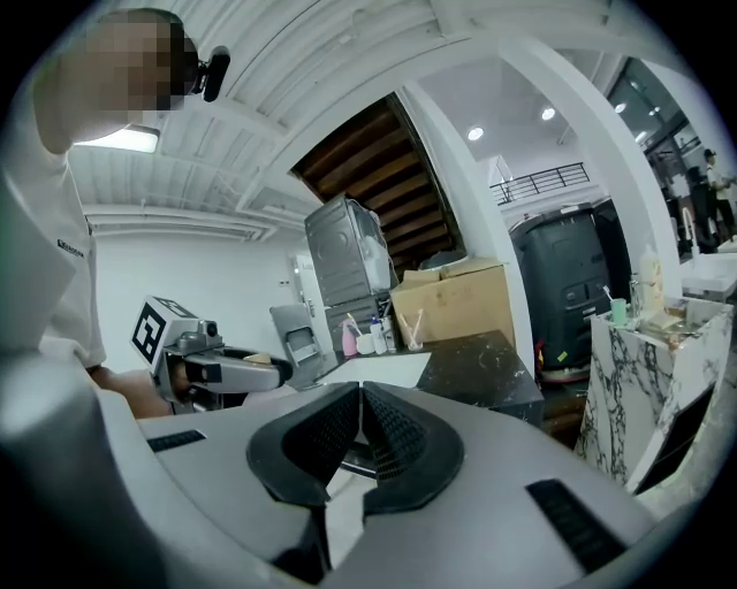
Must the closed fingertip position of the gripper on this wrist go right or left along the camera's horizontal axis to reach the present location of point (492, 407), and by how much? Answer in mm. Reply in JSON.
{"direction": "right", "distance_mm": 255}

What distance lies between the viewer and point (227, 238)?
209.7cm

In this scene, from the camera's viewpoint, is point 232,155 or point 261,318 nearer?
point 232,155

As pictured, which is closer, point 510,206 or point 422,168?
point 422,168

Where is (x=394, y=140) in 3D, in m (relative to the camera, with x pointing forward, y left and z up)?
(1.378, -0.279, 1.539)

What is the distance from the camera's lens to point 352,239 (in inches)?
49.10

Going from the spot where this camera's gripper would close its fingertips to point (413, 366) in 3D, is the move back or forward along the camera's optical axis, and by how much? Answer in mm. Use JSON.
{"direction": "forward", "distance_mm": 485}

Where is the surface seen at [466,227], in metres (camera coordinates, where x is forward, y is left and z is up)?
(1.549, -1.018, 0.692)

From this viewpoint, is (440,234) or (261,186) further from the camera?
(440,234)

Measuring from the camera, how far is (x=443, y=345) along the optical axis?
693 mm

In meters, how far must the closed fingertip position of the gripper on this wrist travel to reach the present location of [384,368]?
0.597

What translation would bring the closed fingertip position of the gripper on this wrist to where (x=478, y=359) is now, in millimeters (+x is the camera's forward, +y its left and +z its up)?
(363, -357, -147)

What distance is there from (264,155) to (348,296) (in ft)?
5.881

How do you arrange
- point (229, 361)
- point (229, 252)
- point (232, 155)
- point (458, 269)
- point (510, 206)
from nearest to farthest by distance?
point (229, 361), point (458, 269), point (232, 155), point (229, 252), point (510, 206)

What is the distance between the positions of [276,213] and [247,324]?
158.6 centimetres

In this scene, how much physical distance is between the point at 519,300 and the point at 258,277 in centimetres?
299.7

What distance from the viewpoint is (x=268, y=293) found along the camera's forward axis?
2.513 metres

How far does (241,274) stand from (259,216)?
868 mm

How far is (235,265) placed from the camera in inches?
84.89

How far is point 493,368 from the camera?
15.24 inches

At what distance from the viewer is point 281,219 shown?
2.198 metres

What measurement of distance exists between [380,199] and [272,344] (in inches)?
99.04

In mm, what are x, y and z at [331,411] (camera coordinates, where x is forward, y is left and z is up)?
(76, 18, -58)

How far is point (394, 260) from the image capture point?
2959mm

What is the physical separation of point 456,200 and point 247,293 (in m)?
2.910

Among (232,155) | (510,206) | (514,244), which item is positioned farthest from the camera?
(510,206)

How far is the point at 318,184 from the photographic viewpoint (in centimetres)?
186.9
